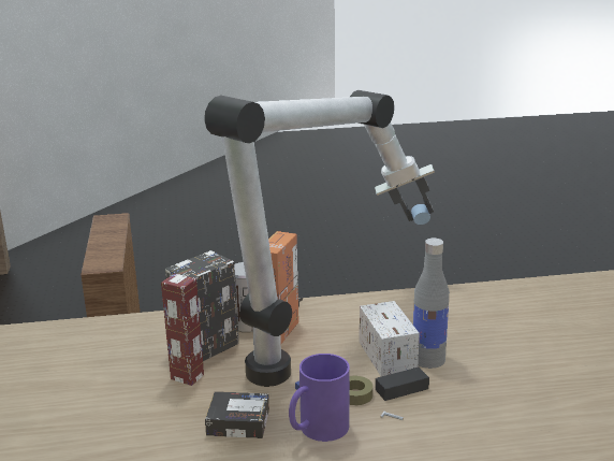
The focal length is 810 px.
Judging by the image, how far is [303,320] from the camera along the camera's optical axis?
1594mm

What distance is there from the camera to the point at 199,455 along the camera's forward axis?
1.227 metres

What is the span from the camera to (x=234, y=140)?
1192 mm

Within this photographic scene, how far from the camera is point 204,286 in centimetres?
141.5

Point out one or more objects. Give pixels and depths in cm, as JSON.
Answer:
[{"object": "box", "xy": [389, 337], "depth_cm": 138.3}]

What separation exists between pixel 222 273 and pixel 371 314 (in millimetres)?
276

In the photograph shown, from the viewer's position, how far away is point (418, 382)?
4.457 feet

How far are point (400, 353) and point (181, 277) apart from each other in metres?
0.396

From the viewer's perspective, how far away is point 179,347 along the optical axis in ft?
4.505

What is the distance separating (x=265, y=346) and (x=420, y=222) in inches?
19.56

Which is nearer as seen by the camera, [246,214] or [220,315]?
[246,214]

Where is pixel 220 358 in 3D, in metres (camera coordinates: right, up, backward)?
(-0.157, -0.232, -1.474)

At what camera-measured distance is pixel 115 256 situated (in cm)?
290.3

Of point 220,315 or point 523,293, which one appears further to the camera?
point 523,293

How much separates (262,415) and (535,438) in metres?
0.421

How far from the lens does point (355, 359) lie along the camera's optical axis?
146.3 cm

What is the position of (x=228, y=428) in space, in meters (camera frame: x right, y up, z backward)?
(-0.122, -0.306, -1.259)
